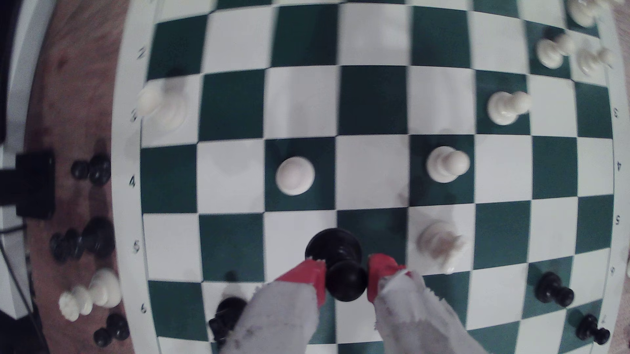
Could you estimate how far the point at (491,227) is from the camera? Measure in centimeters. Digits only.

20.6

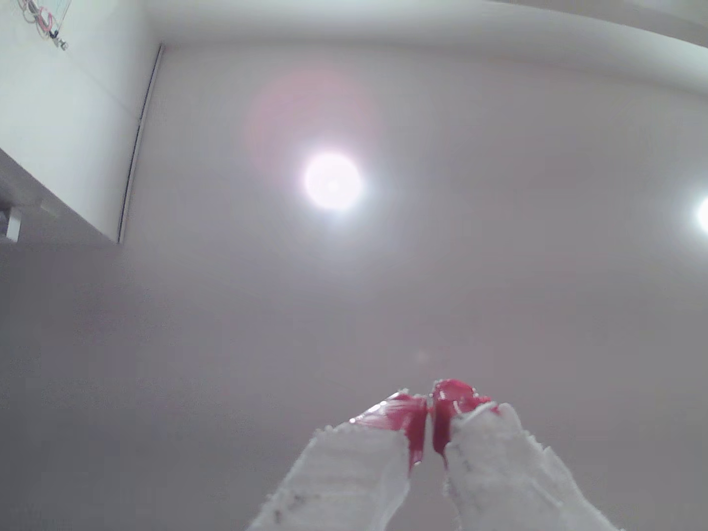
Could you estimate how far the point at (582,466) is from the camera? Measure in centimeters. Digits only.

124.2

